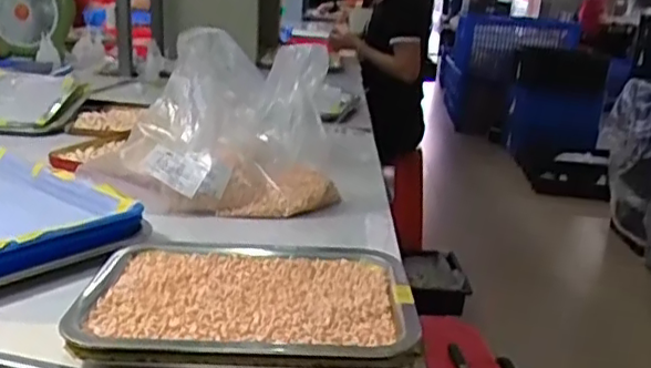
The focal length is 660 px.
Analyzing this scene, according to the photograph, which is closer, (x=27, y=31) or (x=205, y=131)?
(x=205, y=131)

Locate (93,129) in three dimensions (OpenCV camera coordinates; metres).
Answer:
(-0.382, -0.090, 1.094)

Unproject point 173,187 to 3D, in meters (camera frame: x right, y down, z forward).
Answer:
(-0.175, 0.004, 0.761)

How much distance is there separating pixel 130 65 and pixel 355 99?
0.542 metres

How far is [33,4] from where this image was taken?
1.618 m

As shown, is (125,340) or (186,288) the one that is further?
(186,288)

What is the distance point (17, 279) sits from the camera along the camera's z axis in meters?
0.578

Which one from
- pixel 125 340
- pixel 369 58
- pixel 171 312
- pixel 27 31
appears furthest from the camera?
pixel 369 58

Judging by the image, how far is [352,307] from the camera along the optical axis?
529 mm

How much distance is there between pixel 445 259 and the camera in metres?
2.057

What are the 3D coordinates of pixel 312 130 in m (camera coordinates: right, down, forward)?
(-0.015, -0.065, 0.798)

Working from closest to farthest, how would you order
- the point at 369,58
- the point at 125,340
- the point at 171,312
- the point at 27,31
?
the point at 125,340 → the point at 171,312 → the point at 27,31 → the point at 369,58

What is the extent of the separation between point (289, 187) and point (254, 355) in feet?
1.166

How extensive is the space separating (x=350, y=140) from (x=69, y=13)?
2.982 ft

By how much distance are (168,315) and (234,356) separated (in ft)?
0.245

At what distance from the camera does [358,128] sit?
1.220 m

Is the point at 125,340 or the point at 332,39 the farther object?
the point at 332,39

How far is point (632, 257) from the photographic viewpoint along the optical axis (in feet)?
8.672

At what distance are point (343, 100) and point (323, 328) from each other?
3.174ft

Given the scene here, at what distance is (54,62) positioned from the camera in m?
1.404

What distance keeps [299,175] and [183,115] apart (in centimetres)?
16.6

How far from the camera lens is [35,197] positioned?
2.501ft

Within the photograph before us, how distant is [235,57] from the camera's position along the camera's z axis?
891mm
